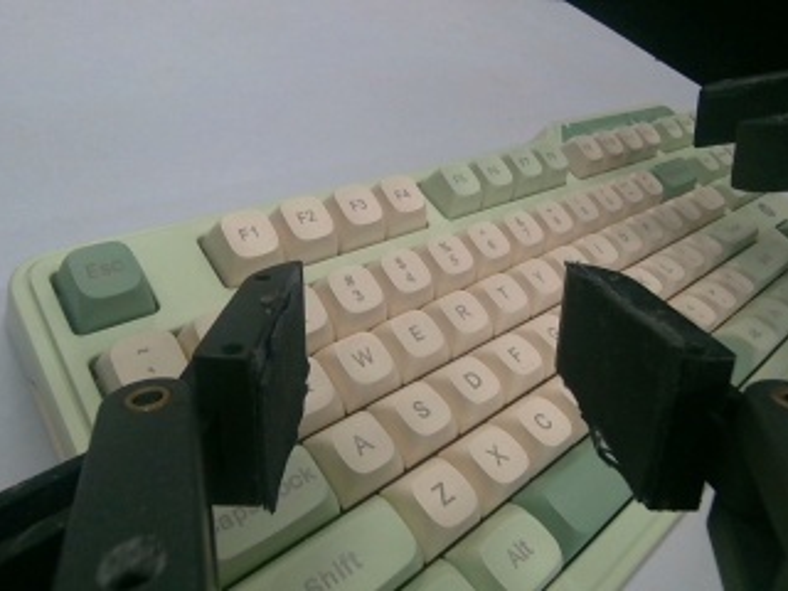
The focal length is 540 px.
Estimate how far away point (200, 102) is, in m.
0.252
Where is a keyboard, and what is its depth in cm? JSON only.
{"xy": [454, 493], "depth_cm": 11.8}
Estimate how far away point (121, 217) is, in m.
0.189
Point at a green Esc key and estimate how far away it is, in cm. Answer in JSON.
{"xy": [102, 286], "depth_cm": 12.2}
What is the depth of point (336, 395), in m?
0.128
